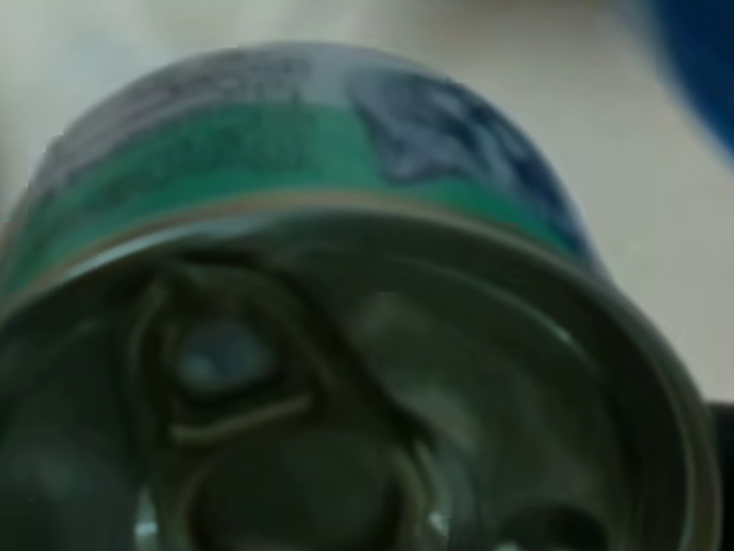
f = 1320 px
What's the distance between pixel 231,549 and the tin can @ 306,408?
Somewhere around 1.2 cm.
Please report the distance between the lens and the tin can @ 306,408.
Estimated at 9.4 cm.
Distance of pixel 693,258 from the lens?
24.8 cm.
